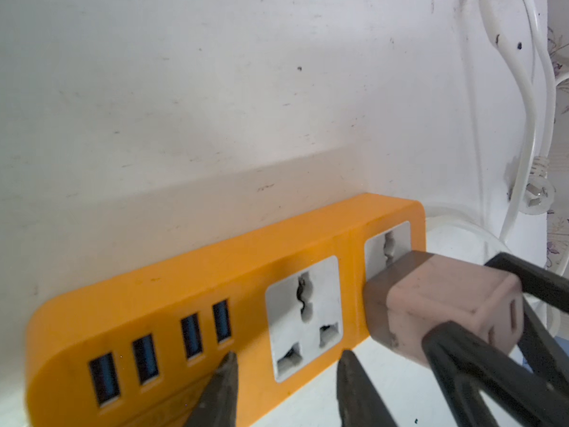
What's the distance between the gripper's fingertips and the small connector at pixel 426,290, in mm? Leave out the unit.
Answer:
60
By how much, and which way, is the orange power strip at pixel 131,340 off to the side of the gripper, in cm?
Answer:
left: 4.0
